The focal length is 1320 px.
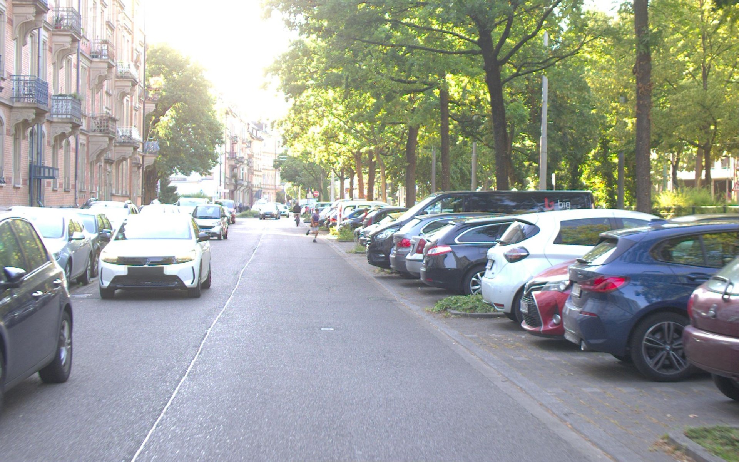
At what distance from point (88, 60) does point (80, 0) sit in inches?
125

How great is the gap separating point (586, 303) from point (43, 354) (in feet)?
16.7

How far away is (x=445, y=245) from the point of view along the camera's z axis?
2207 centimetres

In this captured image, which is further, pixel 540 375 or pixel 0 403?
pixel 540 375

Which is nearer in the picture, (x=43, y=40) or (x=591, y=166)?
(x=43, y=40)

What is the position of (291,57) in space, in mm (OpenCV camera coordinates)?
(-3329, -7382, 58244)

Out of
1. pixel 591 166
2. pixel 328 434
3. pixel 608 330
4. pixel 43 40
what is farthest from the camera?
pixel 591 166

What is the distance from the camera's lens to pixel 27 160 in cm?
4811

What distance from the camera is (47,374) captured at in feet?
33.8

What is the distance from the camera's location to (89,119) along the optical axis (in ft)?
182

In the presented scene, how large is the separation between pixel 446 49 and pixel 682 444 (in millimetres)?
29615

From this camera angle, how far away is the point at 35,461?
26.1 ft

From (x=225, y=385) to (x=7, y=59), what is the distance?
29619 millimetres

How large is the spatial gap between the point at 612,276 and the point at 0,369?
18.9 ft

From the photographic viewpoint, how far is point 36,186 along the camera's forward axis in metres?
49.1

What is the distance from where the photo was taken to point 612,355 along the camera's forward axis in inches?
470

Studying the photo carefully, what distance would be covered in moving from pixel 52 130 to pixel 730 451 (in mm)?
45916

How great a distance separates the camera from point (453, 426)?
9.69 metres

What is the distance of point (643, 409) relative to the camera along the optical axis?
10447 mm

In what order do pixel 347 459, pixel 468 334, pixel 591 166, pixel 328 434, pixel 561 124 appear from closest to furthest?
pixel 347 459 < pixel 328 434 < pixel 468 334 < pixel 561 124 < pixel 591 166

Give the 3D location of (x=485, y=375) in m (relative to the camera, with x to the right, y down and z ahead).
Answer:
(1.15, 1.43, 12.79)

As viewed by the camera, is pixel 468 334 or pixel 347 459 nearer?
pixel 347 459

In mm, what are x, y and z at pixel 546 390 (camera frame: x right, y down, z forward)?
(1585, 1439, 11662)
